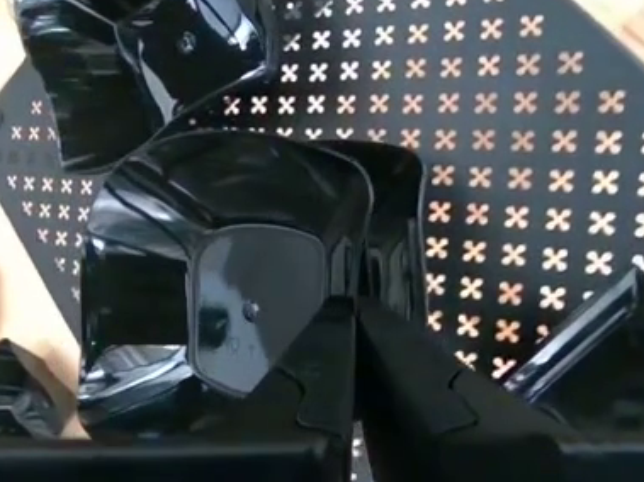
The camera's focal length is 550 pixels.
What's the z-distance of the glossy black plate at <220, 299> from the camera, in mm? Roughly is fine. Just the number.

129

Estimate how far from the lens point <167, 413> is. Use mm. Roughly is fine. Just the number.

133

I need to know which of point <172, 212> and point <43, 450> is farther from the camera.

point <172, 212>

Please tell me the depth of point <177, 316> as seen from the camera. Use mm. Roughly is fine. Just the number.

133

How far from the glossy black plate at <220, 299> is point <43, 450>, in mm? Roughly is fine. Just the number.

95

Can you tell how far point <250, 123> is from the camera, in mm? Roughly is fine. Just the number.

199

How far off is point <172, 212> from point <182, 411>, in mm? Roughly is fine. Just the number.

48

